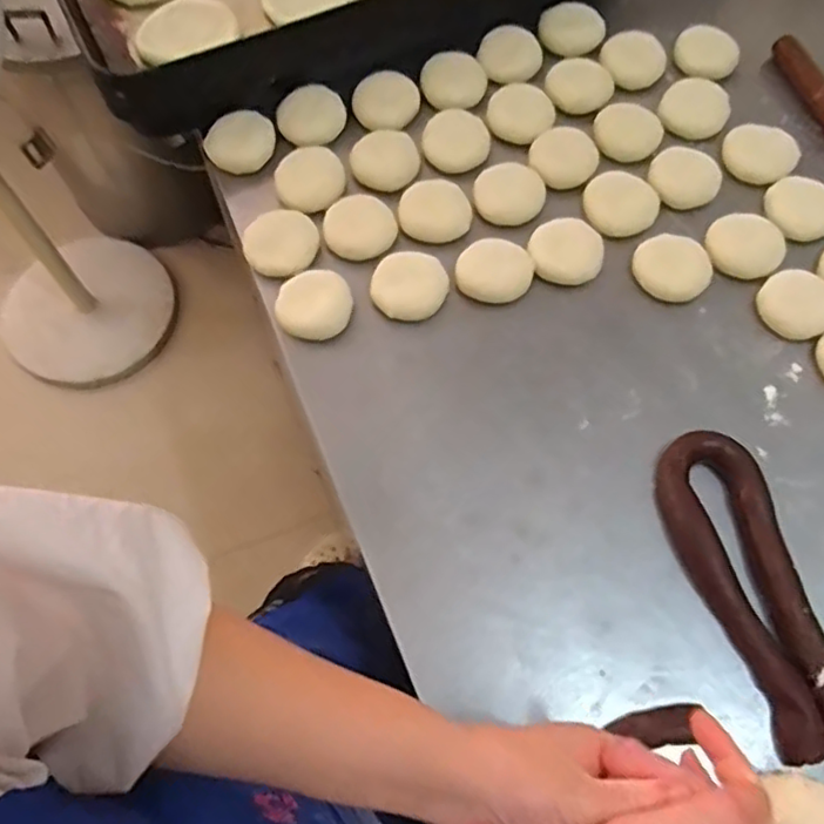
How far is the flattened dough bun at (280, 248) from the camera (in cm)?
67.2
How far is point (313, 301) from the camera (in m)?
0.629
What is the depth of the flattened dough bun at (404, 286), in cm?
65.3
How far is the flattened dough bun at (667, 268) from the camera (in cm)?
67.1
